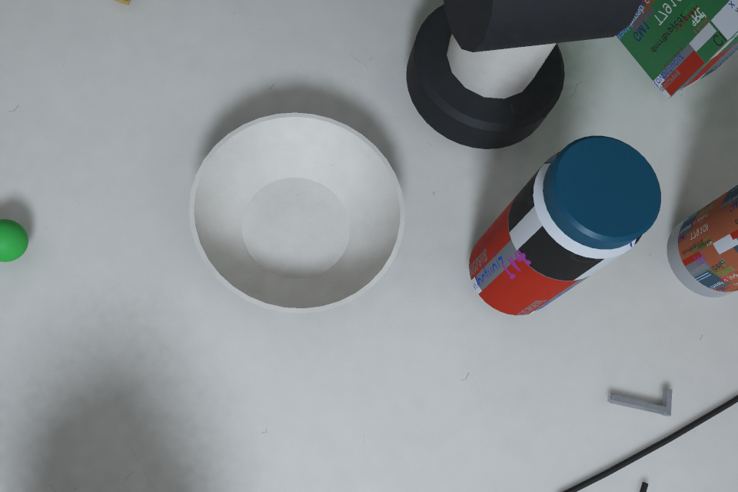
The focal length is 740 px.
From where this photo was taken, how far away is the hex key located at (645,404)?
A) 48.1 cm
B) 101.1 cm
C) 212.2 cm
Answer:
A) 48.1 cm
What's the difference between how far the surface at (463,207) is and how far the jar located at (566,224) is from the camera?
A) 8.2 cm
B) 15.3 cm
Answer:
B) 15.3 cm
For this image, determine the depth of the surface at (430,370).
A) 191.7 cm
B) 95.3 cm
C) 385.5 cm
D) 47.4 cm
Answer:
D) 47.4 cm
What distance separates the jar located at (566,224) from the hex key located at (645,404)?
A) 11.6 cm
B) 18.5 cm
Answer:
B) 18.5 cm
The surface at (535,161) from the surface at (463,207), distance?
A) 6.8 cm
B) 9.6 cm
Answer:
A) 6.8 cm
What's the camera's distance to the surface at (639,165)?
A) 20.4 cm
B) 37.1 cm
Answer:
B) 37.1 cm
Which sits further from the lens, the surface at (244,173) or the surface at (549,168)?
A) the surface at (549,168)
B) the surface at (244,173)
Answer:
B) the surface at (244,173)
Now find how far the surface at (430,370) is from the surface at (257,163).
A) 17.6 cm
B) 8.6 cm
Answer:
A) 17.6 cm
